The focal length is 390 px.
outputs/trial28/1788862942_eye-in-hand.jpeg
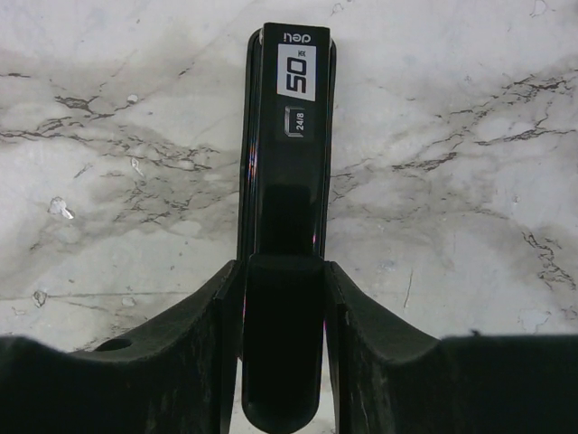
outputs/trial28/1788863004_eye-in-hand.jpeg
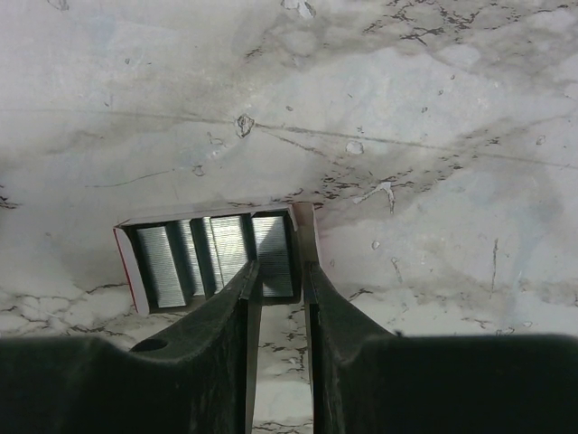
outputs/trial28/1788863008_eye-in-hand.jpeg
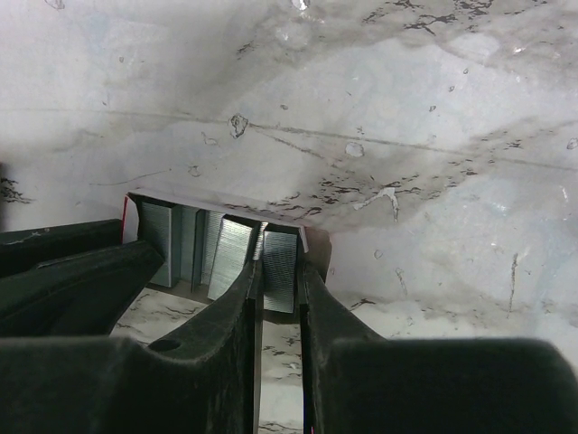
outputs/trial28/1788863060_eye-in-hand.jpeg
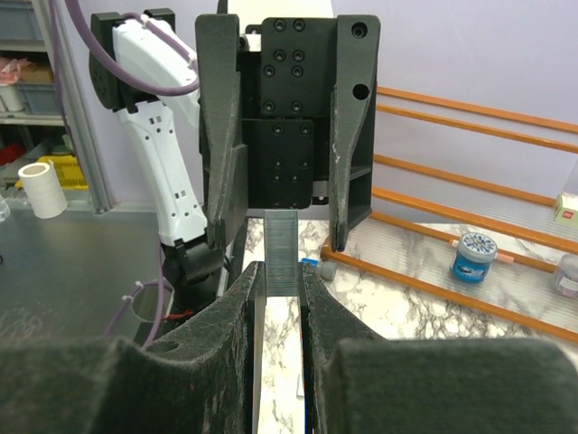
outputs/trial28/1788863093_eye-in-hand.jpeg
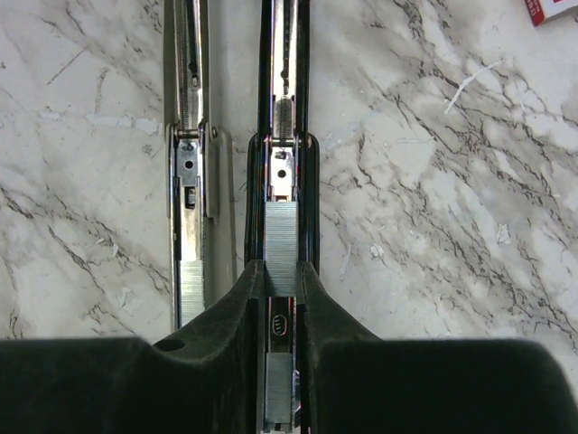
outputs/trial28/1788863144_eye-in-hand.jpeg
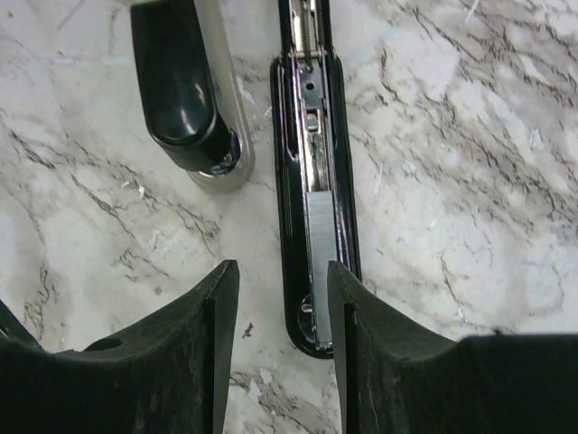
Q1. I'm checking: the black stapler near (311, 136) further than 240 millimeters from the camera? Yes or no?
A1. no

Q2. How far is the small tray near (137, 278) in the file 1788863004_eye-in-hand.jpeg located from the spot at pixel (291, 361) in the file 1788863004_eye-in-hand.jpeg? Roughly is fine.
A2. about 76 millimeters

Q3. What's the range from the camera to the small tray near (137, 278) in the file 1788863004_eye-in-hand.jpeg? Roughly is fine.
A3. about 159 millimeters

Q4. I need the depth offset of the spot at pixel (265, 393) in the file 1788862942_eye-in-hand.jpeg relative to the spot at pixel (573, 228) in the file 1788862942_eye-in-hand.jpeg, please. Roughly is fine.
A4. about -52 millimeters

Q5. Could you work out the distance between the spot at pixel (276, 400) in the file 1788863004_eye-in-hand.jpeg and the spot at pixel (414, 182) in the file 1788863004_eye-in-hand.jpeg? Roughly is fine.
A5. about 119 millimeters

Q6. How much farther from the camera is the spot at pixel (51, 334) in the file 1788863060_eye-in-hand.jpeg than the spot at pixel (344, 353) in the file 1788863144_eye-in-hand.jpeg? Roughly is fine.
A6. 505 millimeters

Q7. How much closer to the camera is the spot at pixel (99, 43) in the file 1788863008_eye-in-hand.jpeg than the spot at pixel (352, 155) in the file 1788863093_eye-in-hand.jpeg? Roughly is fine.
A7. 72 millimeters

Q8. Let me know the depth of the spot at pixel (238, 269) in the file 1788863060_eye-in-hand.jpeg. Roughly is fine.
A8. about 734 millimeters

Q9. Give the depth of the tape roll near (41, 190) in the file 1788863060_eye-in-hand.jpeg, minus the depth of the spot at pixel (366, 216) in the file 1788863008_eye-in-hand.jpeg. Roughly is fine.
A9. 675 millimeters

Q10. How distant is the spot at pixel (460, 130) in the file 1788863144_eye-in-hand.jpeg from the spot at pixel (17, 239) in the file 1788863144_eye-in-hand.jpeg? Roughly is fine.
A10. about 246 millimeters

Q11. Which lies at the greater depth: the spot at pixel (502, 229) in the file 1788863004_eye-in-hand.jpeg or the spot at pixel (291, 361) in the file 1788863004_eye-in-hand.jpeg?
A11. the spot at pixel (291, 361) in the file 1788863004_eye-in-hand.jpeg

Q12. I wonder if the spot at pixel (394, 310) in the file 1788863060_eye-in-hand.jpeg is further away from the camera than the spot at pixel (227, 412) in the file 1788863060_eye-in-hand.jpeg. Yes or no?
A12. yes

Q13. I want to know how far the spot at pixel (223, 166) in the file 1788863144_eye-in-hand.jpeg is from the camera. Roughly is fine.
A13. about 186 millimeters

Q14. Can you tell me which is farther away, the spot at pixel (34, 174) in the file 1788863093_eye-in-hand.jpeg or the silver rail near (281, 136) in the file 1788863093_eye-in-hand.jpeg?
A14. the spot at pixel (34, 174) in the file 1788863093_eye-in-hand.jpeg

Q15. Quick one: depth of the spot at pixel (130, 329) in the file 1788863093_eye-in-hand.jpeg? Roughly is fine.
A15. about 218 millimeters

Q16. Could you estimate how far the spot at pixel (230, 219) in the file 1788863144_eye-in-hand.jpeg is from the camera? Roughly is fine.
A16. about 211 millimeters

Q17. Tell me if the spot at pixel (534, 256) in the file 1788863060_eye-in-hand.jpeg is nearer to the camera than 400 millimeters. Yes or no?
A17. no

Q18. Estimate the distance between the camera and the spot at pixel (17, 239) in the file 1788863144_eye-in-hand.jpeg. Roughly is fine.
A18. about 216 millimeters

